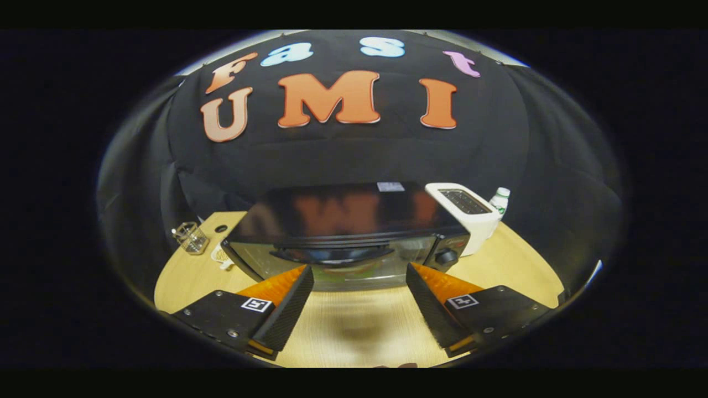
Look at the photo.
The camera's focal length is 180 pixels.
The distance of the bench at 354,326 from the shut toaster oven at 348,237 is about 20.9cm.
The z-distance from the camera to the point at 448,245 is 23.4cm.
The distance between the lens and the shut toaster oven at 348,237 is 23.3cm.
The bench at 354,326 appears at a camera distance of 26.3cm.
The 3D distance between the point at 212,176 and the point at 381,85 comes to 84.8cm.
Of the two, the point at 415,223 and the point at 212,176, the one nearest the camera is the point at 415,223.
